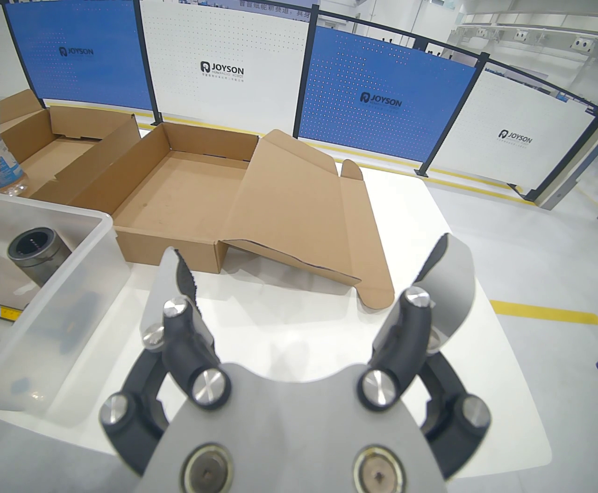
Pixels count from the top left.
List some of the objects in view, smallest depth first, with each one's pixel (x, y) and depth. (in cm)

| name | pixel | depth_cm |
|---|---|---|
| open cardboard box | [200, 192] | 42.5 |
| white barrier panel | [229, 68] | 196.7 |
| blue barrier panel | [361, 92] | 200.4 |
| white barrier panel | [506, 130] | 203.2 |

